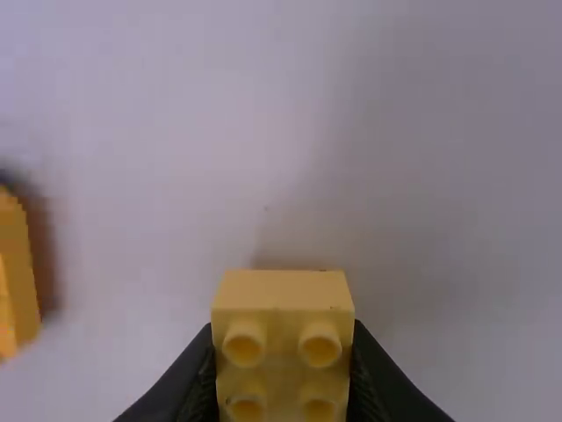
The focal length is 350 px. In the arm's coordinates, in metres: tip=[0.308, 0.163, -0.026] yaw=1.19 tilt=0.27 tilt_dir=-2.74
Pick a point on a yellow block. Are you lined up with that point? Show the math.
Yellow block: at (284, 294)
Going straight down, the gripper lands at: (284, 341)
Gap right in the picture ≈ 0.002 m
Gap up in the picture ≈ 0.019 m
Picture right, in the arm's axes = (cos(yaw), sin(yaw)) = (cos(1.19), sin(1.19)) = (0.372, 0.928)
Picture up, in the arm's axes = (-sin(yaw), cos(yaw)) = (-0.928, 0.372)
Move = gap right × picture right + gap up × picture up = 0.002 × (0.372, 0.928) + 0.019 × (-0.928, 0.372) = (-0.017, 0.009) m
Target = tip + move = (0.308, 0.163) + (-0.017, 0.009) = (0.291, 0.172) m
Length of the move = √((-0.017)² + 0.009²) = 0.019 m
Lined up (within 0.02 m)? 0.019 < 0.02, so yes
